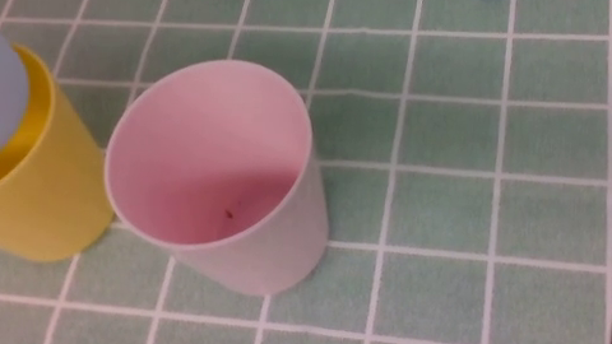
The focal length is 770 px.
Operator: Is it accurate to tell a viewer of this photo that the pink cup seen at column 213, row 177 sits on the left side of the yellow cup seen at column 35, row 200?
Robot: no
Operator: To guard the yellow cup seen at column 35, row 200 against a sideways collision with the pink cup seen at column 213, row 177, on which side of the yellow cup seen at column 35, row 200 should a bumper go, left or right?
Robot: right
